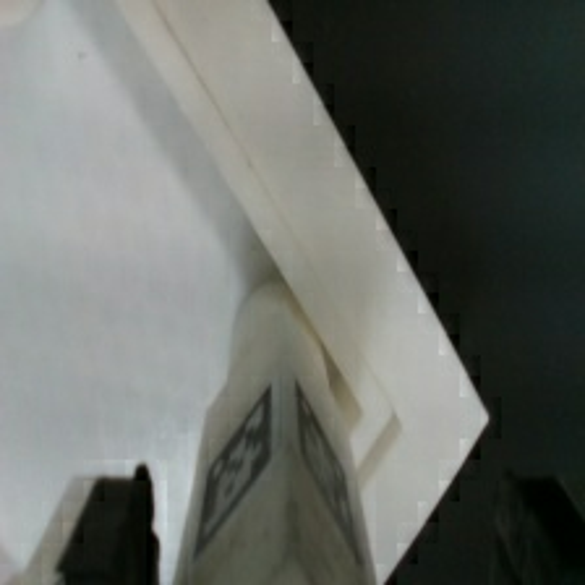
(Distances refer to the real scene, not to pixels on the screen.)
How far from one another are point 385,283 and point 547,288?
2.98 inches

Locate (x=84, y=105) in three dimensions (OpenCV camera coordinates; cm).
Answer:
(-6.7, -3.3, 13.2)

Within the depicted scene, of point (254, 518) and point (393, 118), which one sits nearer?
point (254, 518)

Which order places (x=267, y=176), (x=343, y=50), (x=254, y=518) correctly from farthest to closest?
(x=343, y=50), (x=267, y=176), (x=254, y=518)

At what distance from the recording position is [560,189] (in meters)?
0.149

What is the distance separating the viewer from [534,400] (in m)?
0.162

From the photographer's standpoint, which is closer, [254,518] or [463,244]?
[254,518]

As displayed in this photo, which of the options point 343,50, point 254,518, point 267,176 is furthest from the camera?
point 343,50

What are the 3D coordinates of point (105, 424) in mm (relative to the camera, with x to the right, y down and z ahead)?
(-69, 28, 150)

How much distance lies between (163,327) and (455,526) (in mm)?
124

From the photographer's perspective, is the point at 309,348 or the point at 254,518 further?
the point at 309,348

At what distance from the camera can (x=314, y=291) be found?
12.0 centimetres

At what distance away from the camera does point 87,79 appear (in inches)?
5.14

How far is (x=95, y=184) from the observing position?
5.35 inches

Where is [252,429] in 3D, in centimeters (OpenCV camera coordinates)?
(-1.0, 1.8, 9.4)

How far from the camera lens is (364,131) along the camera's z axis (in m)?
0.141

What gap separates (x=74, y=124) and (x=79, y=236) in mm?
21

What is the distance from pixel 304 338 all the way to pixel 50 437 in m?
0.097

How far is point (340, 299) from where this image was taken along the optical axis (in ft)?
0.396

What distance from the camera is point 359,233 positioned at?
0.387 feet

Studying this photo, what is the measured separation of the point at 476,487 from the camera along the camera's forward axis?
0.167m

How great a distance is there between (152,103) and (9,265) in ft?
0.191

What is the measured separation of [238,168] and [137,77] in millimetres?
44
